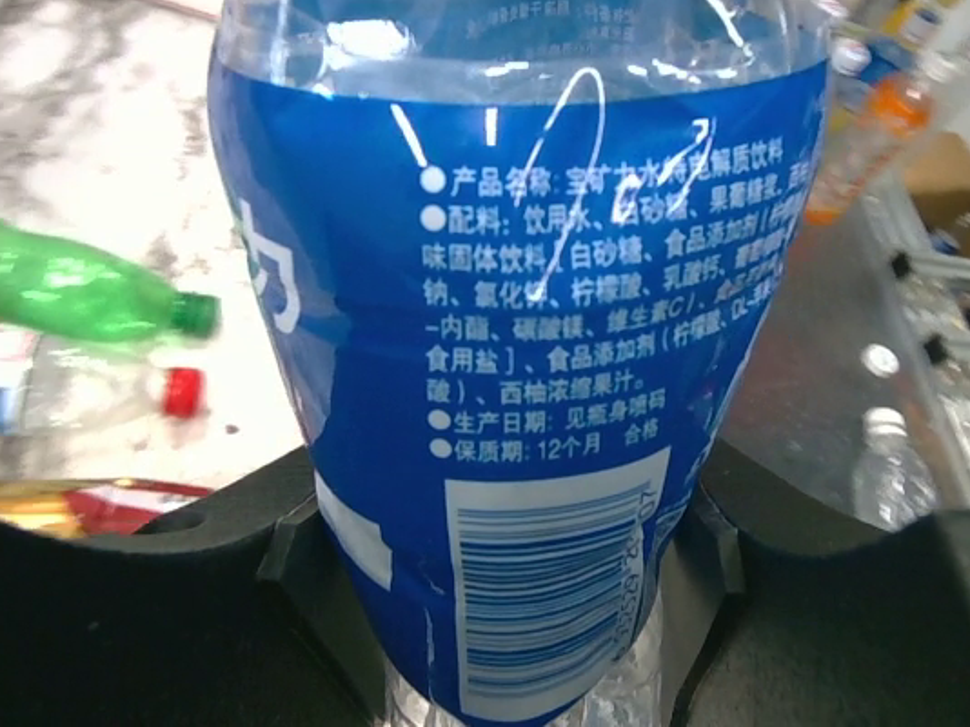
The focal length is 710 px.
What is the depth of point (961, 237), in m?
1.403
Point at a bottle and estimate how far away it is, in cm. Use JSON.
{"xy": [57, 286], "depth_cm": 43.1}
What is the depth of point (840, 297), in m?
0.763
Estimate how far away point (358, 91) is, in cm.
5.4
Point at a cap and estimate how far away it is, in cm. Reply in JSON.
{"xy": [182, 380], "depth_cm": 43.5}
